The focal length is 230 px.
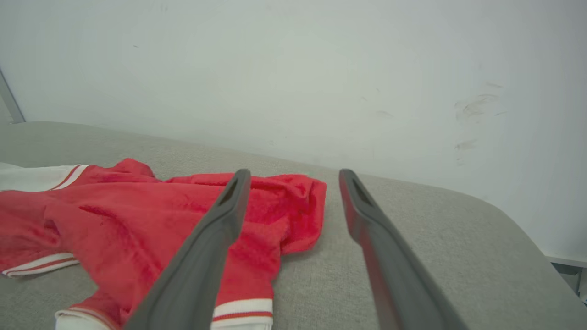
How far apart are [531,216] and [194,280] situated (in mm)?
858

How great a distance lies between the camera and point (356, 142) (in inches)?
22.88

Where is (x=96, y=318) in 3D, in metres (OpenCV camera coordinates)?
(-0.134, 0.107, 0.145)

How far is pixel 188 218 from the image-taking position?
0.217 meters

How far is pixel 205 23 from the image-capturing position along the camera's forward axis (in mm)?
515

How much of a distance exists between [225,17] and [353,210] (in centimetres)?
57.1

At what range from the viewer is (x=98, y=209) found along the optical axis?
0.208 m

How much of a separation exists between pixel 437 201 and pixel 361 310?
249mm

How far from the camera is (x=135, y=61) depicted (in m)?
0.594

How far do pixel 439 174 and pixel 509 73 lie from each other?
263 mm

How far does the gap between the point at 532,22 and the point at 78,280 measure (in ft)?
2.562

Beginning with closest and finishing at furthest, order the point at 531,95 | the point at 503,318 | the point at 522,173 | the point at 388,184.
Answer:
1. the point at 503,318
2. the point at 388,184
3. the point at 531,95
4. the point at 522,173

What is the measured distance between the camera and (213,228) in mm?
76

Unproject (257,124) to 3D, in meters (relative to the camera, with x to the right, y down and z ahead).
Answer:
(-0.093, -0.105, 0.611)

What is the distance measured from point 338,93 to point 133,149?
0.447 meters

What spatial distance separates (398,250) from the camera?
66mm

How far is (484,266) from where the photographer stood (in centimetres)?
25.4

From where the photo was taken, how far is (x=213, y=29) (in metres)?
0.518

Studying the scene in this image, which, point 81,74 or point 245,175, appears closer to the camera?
point 245,175

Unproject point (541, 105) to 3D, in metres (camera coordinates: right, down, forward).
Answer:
(0.537, -0.124, 0.452)

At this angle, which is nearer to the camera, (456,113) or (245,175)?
(245,175)

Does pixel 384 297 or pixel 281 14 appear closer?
pixel 384 297

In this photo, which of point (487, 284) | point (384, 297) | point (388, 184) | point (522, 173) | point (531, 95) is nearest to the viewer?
point (384, 297)
